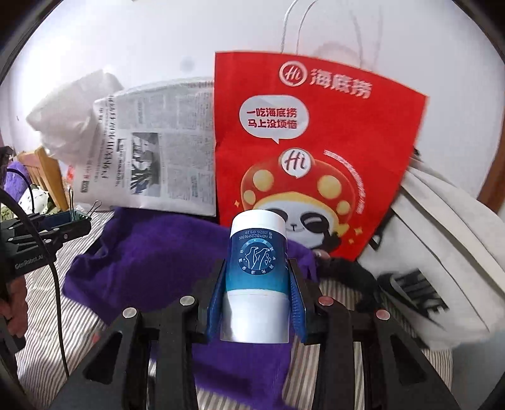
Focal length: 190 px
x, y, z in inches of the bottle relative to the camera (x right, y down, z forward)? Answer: (0.0, 1.2, 3.5)
